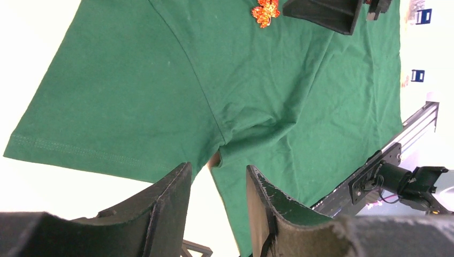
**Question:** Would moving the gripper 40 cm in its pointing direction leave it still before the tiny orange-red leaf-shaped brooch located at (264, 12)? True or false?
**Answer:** False

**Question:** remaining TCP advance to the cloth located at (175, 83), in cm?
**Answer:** 13.7 cm

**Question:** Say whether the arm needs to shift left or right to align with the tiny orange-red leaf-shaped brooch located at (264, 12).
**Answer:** Right

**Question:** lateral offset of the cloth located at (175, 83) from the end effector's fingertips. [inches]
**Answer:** Left: 2.2 in

